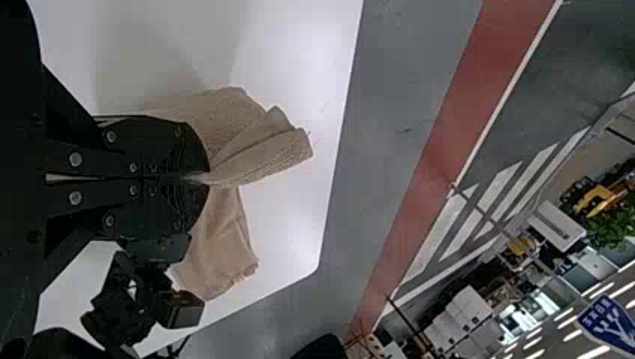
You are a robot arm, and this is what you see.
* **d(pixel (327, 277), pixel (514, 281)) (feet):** 25
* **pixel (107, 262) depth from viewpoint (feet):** 2
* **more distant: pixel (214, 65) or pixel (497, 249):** pixel (497, 249)
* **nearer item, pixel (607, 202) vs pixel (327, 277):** pixel (327, 277)
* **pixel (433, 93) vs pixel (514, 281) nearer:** pixel (433, 93)
